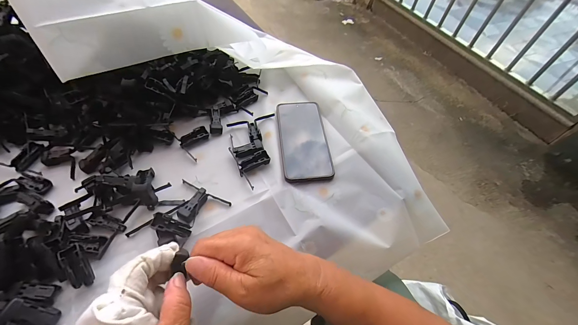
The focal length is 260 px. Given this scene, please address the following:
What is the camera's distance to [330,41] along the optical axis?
1668 mm

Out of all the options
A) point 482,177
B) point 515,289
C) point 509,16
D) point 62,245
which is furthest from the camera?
point 509,16

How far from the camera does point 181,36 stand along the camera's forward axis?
391 mm

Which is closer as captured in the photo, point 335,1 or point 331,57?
point 331,57

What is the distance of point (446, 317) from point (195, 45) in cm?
68.9

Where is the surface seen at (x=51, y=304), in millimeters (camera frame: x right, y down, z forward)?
(-261, 156, 283)

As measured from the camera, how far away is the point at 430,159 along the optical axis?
113.5 cm

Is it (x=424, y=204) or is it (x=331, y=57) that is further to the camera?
(x=331, y=57)

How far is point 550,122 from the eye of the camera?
46.55 inches

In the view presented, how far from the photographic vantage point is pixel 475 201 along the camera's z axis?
1008mm

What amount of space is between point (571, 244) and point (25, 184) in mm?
1469

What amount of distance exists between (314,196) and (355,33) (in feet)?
5.527

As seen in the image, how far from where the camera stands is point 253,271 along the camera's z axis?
8.62 inches

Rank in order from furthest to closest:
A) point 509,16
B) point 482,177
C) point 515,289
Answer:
point 509,16 → point 482,177 → point 515,289

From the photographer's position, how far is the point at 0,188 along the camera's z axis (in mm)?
350

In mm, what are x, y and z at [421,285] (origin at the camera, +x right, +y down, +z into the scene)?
(297, 278, 580)

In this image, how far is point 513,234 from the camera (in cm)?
93.0

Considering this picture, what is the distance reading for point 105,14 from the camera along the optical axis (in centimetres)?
33.8

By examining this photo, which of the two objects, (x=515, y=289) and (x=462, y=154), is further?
(x=462, y=154)

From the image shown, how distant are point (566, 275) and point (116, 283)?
4.155 feet

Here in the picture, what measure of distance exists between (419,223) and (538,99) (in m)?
1.338

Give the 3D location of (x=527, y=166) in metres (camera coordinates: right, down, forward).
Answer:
(1.031, 0.017, 1.115)

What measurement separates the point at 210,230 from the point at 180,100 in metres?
0.219
